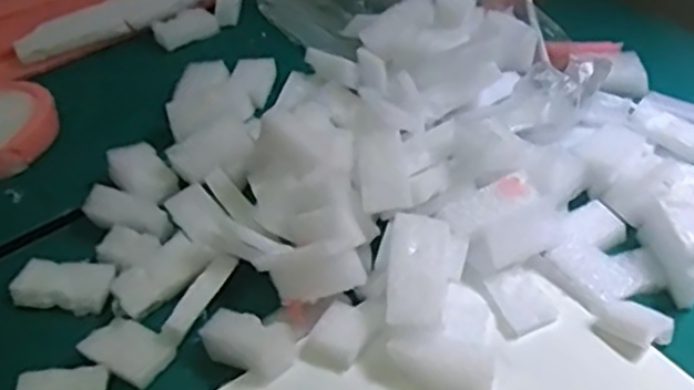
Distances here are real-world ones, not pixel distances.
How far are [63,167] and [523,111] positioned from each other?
33.0 cm

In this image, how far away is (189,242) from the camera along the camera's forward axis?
1.630 feet

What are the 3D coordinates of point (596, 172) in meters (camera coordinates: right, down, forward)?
(0.162, -0.015, 0.503)

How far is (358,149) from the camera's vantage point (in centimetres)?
47.5

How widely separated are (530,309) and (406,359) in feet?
0.269

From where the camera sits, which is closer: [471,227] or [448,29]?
[471,227]

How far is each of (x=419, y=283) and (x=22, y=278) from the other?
0.253 m

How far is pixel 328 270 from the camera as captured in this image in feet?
1.446

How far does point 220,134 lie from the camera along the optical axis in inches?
21.72

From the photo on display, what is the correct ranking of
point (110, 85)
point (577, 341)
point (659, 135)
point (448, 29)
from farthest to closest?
1. point (110, 85)
2. point (448, 29)
3. point (659, 135)
4. point (577, 341)

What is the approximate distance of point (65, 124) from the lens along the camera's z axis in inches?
24.07

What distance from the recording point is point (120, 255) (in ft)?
1.658

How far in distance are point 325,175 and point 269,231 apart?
50 millimetres

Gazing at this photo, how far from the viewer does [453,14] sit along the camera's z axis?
0.576 meters

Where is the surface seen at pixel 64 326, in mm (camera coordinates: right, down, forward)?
(-167, 78, 481)

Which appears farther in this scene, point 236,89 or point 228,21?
point 228,21

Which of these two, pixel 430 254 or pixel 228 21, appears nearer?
pixel 430 254

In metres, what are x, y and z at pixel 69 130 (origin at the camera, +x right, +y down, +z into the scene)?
(-0.211, -0.050, 0.608)

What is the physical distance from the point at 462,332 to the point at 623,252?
12.3 centimetres

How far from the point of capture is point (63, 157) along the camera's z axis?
1.927 feet

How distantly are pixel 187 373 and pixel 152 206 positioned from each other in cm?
12.9

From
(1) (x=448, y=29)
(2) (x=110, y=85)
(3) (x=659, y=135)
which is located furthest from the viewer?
(2) (x=110, y=85)

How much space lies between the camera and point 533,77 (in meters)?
0.521
